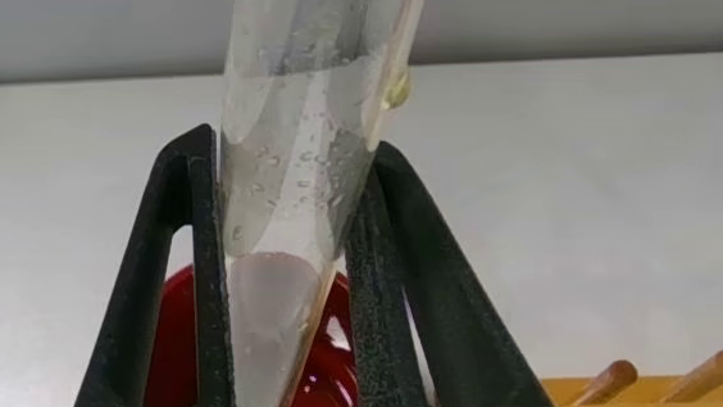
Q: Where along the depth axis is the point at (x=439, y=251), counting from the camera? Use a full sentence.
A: The scene depth at the point at (x=439, y=251) is 10.7 centimeters.
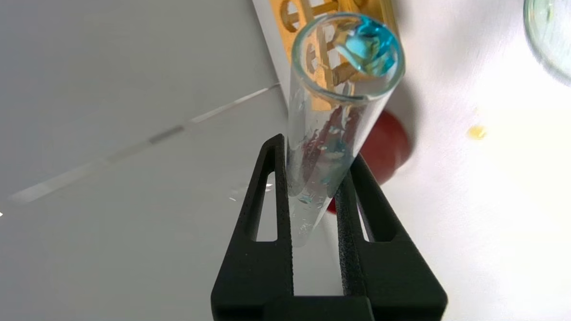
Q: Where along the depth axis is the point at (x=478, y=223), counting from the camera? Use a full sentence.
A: The scene depth at the point at (x=478, y=223) is 27.9 centimeters.
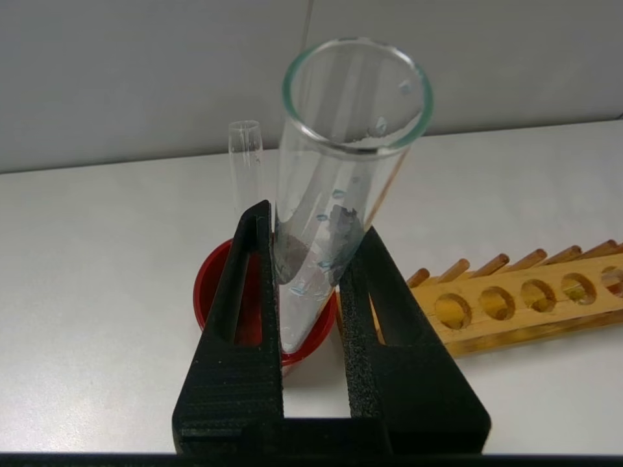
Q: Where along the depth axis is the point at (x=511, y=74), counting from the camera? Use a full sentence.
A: The scene depth at the point at (x=511, y=74) is 40.4 centimeters.
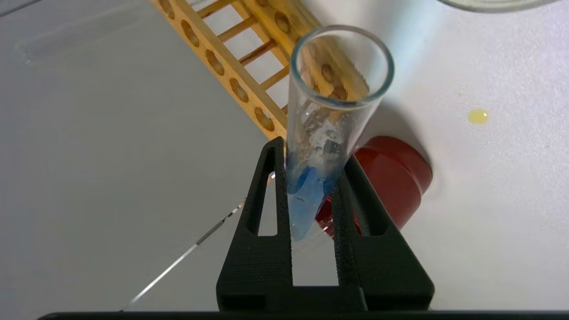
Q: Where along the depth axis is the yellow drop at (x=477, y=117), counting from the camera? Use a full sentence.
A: The scene depth at the yellow drop at (x=477, y=117) is 18.8 centimeters.
